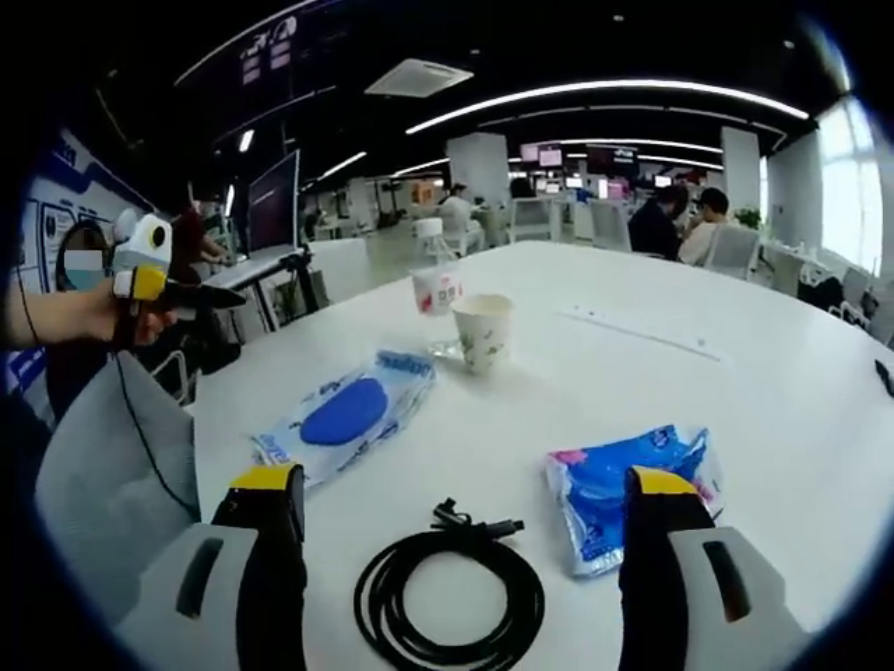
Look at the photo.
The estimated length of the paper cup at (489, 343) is 92 millimetres.
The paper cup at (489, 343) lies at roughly 316 millimetres from the camera.
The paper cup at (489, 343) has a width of 53 millimetres.
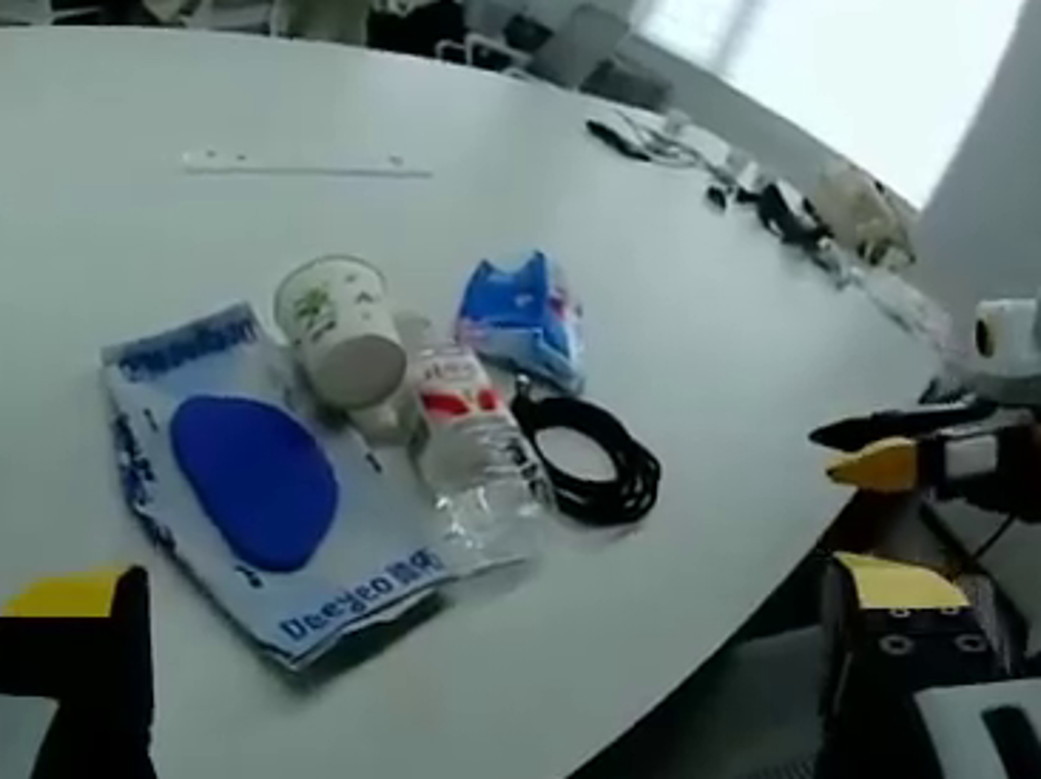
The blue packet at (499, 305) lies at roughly 508 millimetres from the camera.
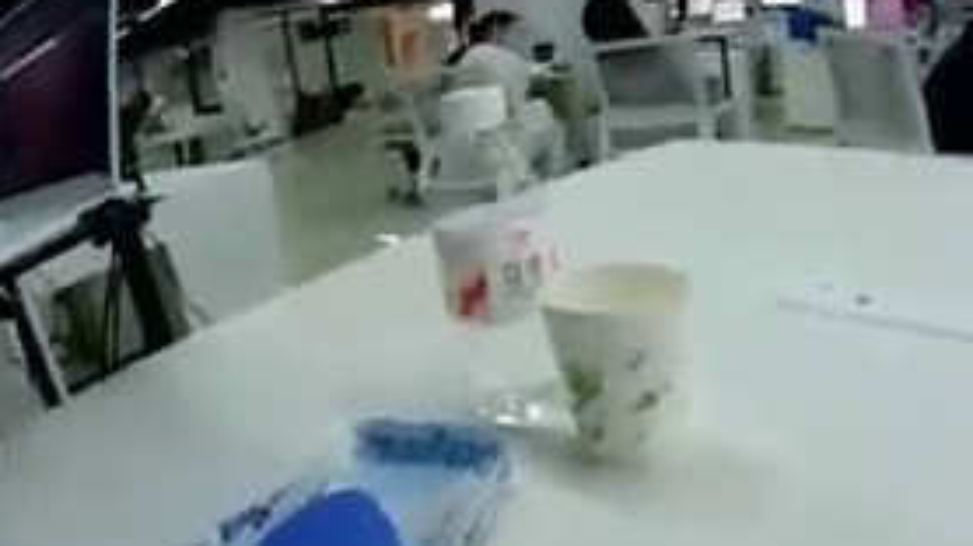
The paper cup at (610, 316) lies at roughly 311 millimetres from the camera.
